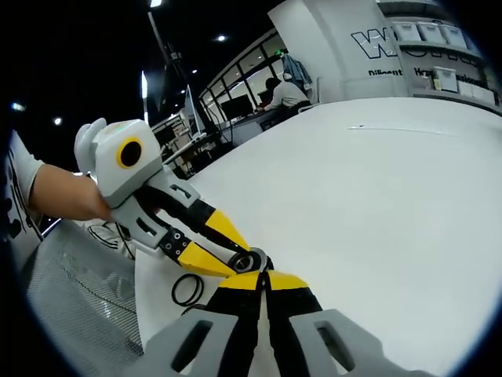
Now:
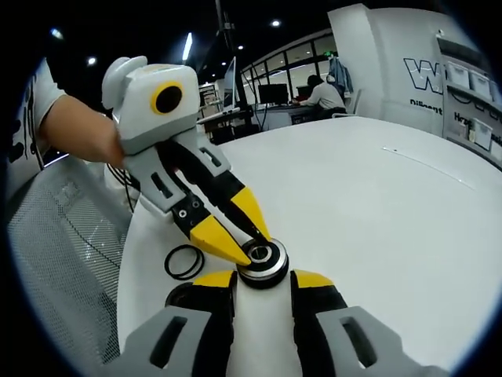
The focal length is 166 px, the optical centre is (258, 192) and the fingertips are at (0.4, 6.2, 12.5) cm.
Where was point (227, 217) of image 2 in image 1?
[209, 239]
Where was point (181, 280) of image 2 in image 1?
[188, 305]
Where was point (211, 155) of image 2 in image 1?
[181, 190]
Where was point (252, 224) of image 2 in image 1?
[229, 240]
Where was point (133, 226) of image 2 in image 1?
[138, 270]
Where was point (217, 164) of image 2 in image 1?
[188, 196]
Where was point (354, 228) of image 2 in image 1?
[329, 217]
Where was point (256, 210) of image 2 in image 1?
[230, 226]
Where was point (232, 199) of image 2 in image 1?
[206, 223]
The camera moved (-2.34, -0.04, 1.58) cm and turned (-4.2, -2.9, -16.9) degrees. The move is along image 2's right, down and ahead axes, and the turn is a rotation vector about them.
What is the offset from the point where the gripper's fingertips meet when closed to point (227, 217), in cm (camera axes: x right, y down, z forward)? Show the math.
In image 1: (209, 239)
Lens distortion: too large to triangulate
Depth by eye ≈ 14.8 cm
Right of the camera = (x - centre x) · depth / focal length = (227 - 258) · 14.8 / 166 = -2.8 cm
Down from the camera = (y - centre y) · depth / focal length = (217 - 192) · 14.8 / 166 = 2.2 cm
Offset = (right, down, depth) - fingertips = (-2.8, 2.2, 14.8) - (0.4, 6.2, 12.5) = (-3.2, -4.0, 2.3) cm
If I closed now, would that point be between the fingertips? no
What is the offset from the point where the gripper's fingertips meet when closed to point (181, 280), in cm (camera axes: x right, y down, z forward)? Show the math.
In image 1: (188, 305)
Lens distortion: too large to triangulate
Depth by eye ≈ 13.1 cm
Right of the camera ≈ -7.4 cm
Down from the camera ≈ 8.4 cm
Offset = (right, down, depth) - fingertips = (-7.4, 8.4, 13.1) - (0.4, 6.2, 12.5) = (-7.8, 2.2, 0.6) cm
If I closed now, would that point be between the fingertips? no
